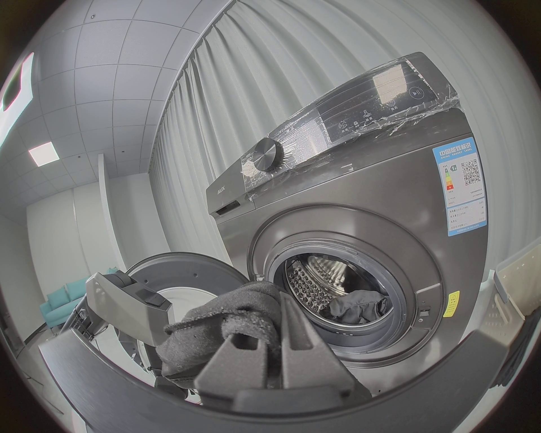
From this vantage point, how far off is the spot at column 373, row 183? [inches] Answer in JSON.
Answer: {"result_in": 6.3}
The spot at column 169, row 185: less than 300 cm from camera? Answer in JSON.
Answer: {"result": true}
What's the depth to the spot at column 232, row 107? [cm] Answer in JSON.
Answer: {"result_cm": 96.8}
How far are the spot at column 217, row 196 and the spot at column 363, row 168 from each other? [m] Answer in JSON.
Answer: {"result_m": 0.347}
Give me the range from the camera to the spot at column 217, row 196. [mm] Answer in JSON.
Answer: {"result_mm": 390}
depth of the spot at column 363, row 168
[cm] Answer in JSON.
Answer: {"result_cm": 16.3}
